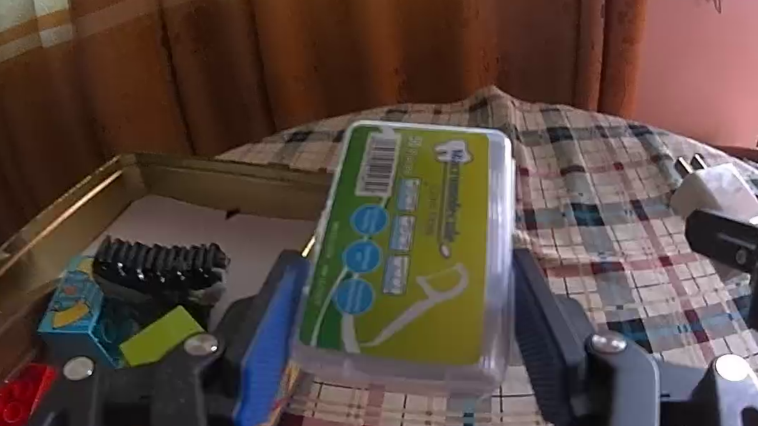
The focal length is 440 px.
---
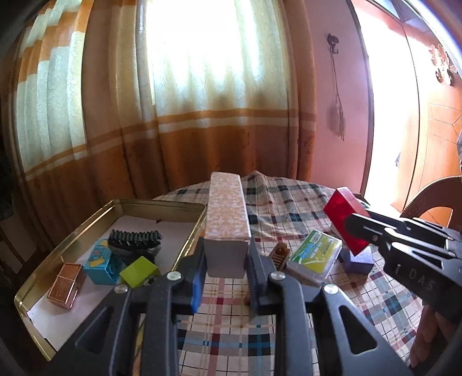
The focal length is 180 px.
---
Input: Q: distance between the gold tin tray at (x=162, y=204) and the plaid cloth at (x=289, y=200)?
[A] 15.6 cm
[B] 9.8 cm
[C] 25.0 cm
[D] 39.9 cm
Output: [C]
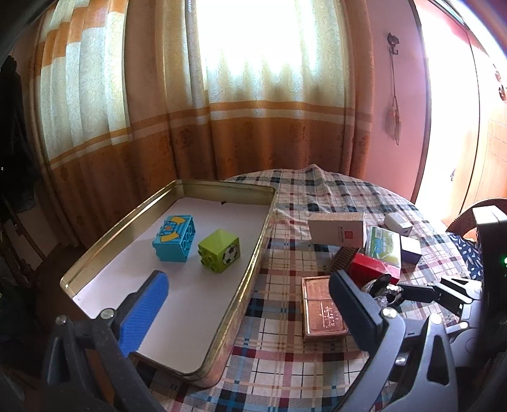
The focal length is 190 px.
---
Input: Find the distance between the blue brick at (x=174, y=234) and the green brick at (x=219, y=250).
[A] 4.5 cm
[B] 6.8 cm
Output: [B]
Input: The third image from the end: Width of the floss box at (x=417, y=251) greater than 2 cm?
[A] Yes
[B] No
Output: [A]
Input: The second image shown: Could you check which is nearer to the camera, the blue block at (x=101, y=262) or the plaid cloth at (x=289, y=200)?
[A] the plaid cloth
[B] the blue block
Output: [B]
